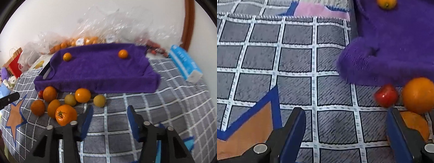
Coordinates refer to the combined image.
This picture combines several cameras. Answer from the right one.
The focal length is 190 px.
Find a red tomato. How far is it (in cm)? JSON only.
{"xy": [386, 95], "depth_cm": 18.5}
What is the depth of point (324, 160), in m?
0.15
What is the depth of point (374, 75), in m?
0.19
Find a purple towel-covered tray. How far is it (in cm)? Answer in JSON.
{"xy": [425, 37], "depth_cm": 28.0}
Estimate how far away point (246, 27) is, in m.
0.22
